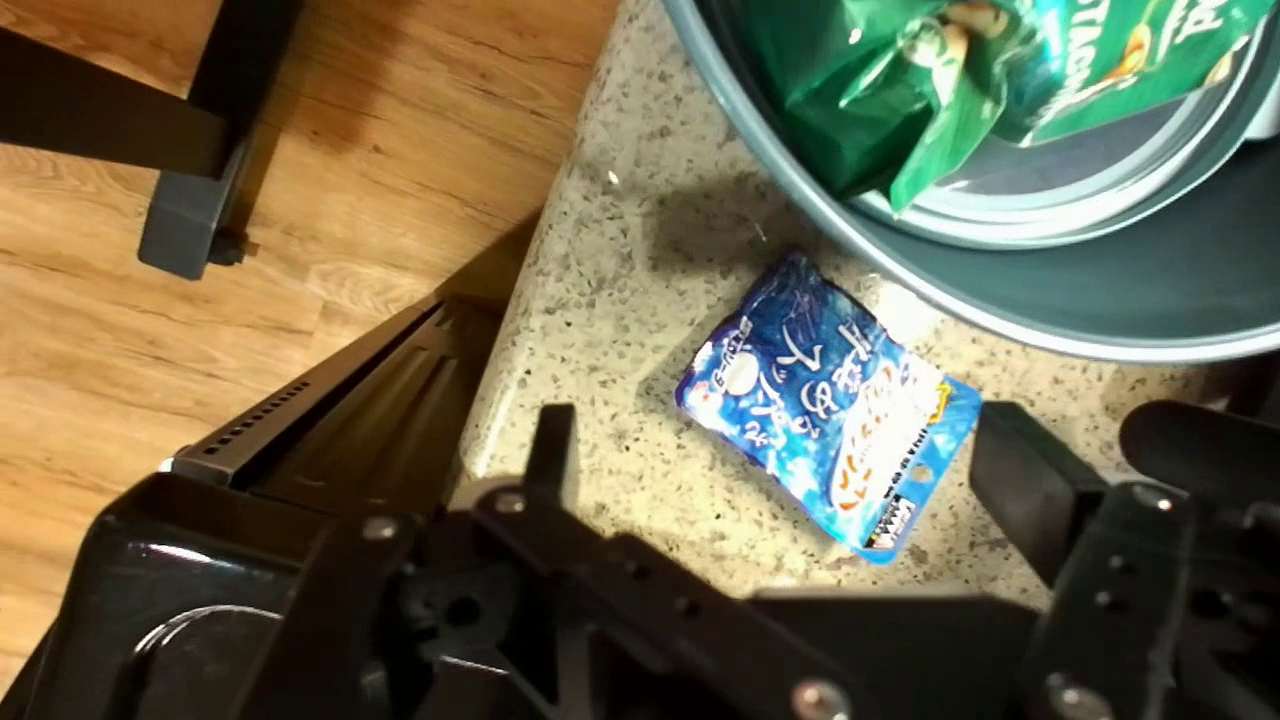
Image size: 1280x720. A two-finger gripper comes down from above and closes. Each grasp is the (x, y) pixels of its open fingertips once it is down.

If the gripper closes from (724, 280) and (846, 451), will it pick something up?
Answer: No

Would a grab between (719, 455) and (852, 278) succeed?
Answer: Yes

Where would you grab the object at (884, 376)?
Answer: [[758, 489], [889, 315]]

